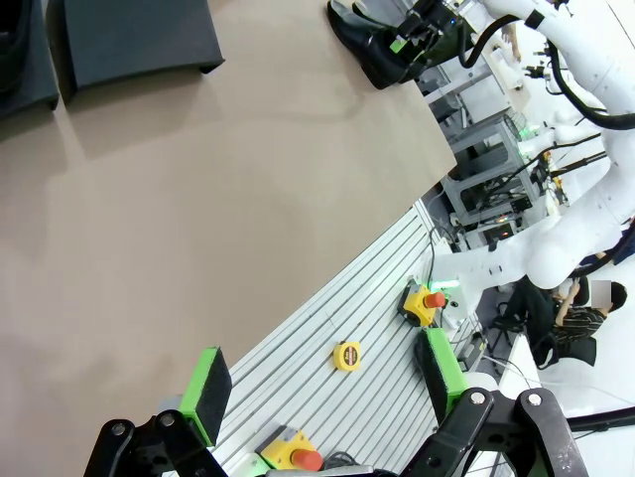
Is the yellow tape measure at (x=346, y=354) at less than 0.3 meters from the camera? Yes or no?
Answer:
no
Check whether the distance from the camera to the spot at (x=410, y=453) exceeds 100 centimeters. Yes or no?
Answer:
no
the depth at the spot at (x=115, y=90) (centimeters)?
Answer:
39.4
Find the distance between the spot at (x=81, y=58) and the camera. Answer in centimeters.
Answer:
30.3
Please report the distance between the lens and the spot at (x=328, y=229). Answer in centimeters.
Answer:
58.6
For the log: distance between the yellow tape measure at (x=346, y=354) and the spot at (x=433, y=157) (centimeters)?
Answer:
54.9
